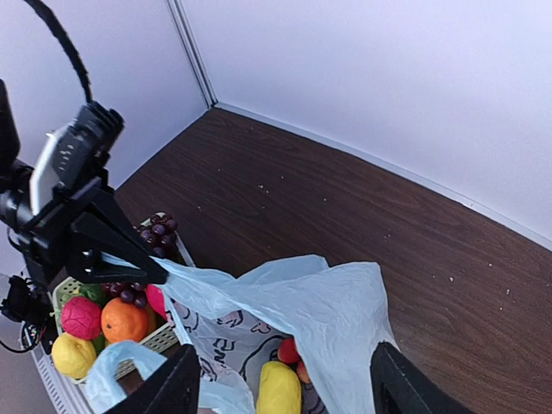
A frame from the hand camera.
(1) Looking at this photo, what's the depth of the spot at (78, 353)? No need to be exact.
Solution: 0.32 m
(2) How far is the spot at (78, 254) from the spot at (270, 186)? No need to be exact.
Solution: 0.46 m
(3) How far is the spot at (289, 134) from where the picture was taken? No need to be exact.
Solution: 0.71 m
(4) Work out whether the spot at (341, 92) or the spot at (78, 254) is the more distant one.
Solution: The spot at (341, 92)
